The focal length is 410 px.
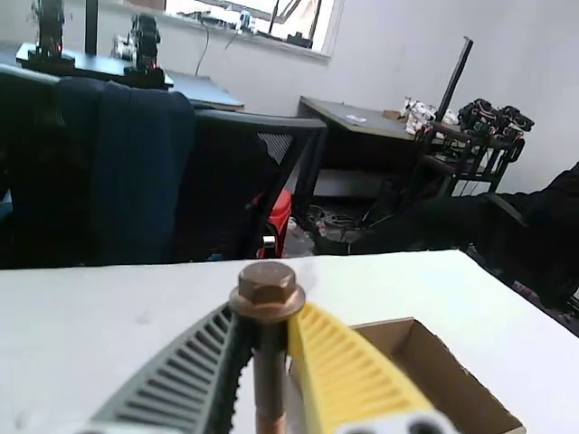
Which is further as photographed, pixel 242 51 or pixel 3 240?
pixel 242 51

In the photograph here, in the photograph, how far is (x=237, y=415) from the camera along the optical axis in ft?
1.20

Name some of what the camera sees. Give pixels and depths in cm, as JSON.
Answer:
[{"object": "upright copper hex-head bolt", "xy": [267, 287], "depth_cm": 11.4}]

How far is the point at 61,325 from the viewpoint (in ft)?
1.37

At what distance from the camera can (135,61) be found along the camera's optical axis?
126.5 cm

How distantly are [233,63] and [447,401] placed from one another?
233.2cm

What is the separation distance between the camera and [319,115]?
2.71 meters

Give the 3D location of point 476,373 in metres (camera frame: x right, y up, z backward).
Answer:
(0.221, -0.185, -0.489)

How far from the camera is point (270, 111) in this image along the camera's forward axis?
8.691ft

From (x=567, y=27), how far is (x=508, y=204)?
1608mm

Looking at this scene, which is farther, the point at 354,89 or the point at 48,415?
the point at 354,89

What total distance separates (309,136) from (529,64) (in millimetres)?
2497

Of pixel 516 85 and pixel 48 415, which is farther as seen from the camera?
pixel 516 85

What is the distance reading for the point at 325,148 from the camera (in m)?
2.71

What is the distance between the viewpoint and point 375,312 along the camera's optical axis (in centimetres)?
55.8

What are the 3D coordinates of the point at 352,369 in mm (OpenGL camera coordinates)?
(14, -34, -92)

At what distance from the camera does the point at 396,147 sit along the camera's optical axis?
288.0cm

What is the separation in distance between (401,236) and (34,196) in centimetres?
165.6
